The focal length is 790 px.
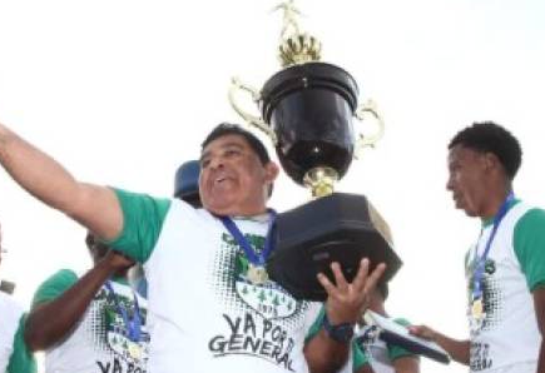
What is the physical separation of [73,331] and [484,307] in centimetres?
200

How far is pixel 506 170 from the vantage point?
12.9 feet

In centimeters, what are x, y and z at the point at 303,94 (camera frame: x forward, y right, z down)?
(307, 12, -35)

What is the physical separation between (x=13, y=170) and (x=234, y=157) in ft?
3.15

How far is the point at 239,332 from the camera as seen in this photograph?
8.63 feet

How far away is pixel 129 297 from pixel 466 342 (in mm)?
1811

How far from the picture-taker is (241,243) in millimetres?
2792

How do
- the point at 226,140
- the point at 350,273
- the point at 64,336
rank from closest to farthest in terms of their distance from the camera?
1. the point at 350,273
2. the point at 226,140
3. the point at 64,336

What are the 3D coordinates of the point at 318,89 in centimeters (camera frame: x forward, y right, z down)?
(310, 18, -38)

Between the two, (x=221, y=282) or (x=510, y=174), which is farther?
(x=510, y=174)

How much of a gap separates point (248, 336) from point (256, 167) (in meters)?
0.74

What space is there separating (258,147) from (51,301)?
1.30 m

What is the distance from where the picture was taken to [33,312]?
380 cm

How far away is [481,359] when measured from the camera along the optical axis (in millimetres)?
3421

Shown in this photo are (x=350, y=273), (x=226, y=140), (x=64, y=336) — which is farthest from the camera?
(x=64, y=336)

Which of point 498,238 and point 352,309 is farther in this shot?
point 498,238

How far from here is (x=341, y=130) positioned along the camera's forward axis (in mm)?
3016

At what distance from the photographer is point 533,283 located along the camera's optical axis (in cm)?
319

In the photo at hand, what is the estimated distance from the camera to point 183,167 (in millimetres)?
4518

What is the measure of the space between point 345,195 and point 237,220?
705mm

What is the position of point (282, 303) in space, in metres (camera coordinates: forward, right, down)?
(2.76, 0.04, 0.41)

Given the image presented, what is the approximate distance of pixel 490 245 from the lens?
3.51 meters

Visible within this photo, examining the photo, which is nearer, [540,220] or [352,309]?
[352,309]
